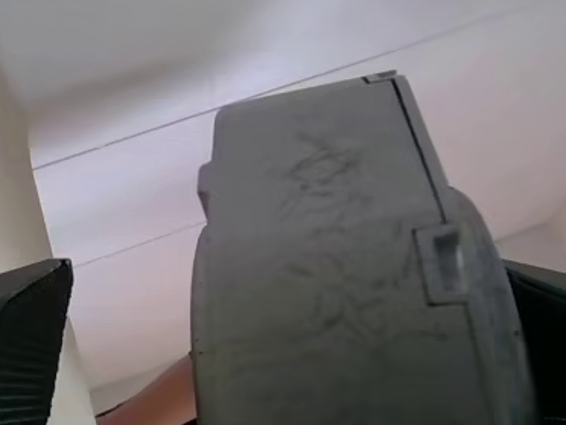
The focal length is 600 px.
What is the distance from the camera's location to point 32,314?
83 mm

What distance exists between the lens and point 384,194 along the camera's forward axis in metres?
0.089

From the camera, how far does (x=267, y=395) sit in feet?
0.241

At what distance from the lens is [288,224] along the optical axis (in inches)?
3.39

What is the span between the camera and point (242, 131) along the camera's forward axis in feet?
0.343

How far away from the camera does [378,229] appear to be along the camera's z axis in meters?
0.084

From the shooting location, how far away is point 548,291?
0.277ft

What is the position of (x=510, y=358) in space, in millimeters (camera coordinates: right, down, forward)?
(28, 18, 79)

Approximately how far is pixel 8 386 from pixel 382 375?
1.84 inches

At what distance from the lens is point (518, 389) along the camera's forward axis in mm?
78

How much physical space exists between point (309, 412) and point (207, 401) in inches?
0.48

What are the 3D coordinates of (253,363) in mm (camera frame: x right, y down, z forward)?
(-4, 19, 75)

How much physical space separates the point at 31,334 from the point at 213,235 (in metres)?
0.030

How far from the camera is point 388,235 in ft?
0.273

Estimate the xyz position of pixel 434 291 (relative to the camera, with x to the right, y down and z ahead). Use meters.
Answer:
(0.019, 0.010, 0.079)

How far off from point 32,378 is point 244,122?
55 millimetres

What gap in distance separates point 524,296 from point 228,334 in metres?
0.042

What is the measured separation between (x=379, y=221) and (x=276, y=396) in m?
0.028
